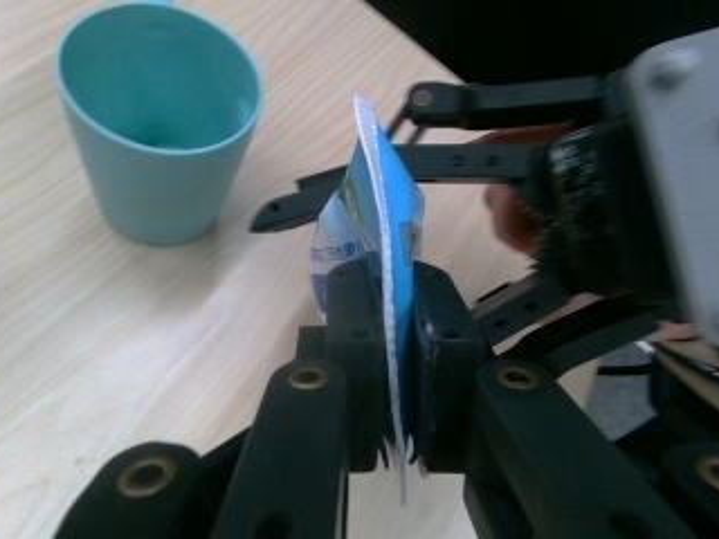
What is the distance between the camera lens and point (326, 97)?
38.5 centimetres

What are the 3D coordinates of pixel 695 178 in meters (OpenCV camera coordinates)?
(0.072, -0.020, 0.108)

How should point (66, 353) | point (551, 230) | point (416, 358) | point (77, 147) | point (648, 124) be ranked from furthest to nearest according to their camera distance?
point (66, 353) > point (77, 147) > point (551, 230) > point (648, 124) > point (416, 358)

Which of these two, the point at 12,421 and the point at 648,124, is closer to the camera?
the point at 648,124

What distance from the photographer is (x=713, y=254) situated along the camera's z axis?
11.0 centimetres

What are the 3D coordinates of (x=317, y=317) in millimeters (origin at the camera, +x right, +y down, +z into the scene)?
(-26, 30, 302)

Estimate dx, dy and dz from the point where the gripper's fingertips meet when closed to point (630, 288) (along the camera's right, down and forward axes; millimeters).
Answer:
(72, -2, 27)

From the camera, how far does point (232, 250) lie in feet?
0.983

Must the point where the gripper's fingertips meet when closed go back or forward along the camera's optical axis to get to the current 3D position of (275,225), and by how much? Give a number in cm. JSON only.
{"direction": "forward", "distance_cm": 4.6}

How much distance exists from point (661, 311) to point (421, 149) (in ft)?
0.277

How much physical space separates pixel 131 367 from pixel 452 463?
8.51 inches

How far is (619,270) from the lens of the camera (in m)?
0.143

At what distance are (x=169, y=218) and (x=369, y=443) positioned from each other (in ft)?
0.678

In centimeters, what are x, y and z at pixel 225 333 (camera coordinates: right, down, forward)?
(-7.7, 3.7, 27.6)

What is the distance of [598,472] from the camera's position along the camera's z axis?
0.055m

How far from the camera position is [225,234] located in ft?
0.991

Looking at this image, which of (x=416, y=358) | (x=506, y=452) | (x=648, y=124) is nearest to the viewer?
(x=506, y=452)

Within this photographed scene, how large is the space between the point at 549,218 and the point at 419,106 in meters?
0.055

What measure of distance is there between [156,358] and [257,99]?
0.474ft

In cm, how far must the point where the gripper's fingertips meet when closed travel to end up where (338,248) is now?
1.9

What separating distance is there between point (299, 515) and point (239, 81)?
0.236 m

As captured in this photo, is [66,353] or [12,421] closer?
[12,421]

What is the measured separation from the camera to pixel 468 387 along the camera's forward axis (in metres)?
0.078

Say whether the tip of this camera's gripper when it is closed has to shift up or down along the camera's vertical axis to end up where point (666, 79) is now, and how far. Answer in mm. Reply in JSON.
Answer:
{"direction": "up", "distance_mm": 47}

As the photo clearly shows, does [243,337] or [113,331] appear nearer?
[113,331]

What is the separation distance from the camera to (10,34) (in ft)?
0.986

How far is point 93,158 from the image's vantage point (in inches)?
8.22
